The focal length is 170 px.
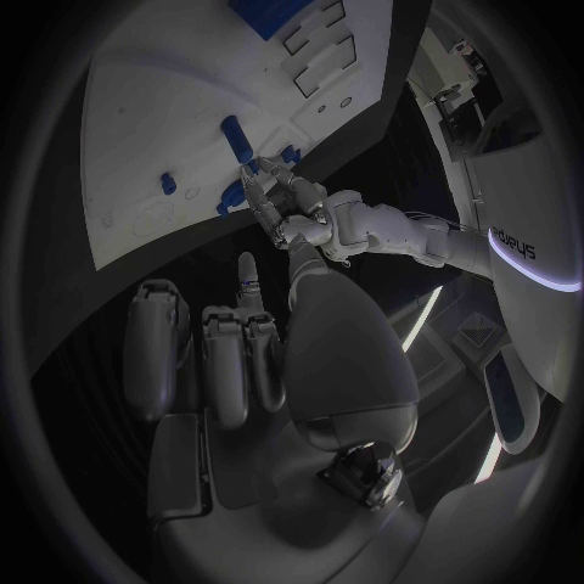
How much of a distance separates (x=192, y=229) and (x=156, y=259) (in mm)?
92

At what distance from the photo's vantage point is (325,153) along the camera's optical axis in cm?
38.5

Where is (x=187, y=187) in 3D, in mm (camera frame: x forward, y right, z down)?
(165, -124, -102)

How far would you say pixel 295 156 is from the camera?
0.244m

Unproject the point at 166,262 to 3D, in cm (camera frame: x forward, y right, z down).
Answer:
(31.5, -28.3, -5.4)

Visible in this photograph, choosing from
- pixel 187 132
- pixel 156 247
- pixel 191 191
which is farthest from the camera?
pixel 156 247

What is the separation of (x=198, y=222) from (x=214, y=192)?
0.255ft

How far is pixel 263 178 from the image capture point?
0.301 meters

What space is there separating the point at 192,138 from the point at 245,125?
56 millimetres

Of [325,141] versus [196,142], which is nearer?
[196,142]

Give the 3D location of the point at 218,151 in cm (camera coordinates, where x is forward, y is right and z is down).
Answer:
(14.3, -7.5, -12.1)

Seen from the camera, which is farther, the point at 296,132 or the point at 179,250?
the point at 179,250

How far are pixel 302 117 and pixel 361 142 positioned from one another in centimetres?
42.7

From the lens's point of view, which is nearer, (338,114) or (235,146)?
(235,146)

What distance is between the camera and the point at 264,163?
0.229m

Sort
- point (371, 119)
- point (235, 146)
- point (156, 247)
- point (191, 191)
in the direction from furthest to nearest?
point (371, 119) > point (156, 247) > point (191, 191) > point (235, 146)

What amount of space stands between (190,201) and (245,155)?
13.2 centimetres

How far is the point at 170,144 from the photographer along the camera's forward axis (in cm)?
9.0

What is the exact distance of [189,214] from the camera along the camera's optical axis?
0.229 metres

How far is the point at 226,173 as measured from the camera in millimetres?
201

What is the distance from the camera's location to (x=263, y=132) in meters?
0.173

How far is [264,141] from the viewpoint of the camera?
0.638 ft

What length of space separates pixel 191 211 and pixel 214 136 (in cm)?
13.7
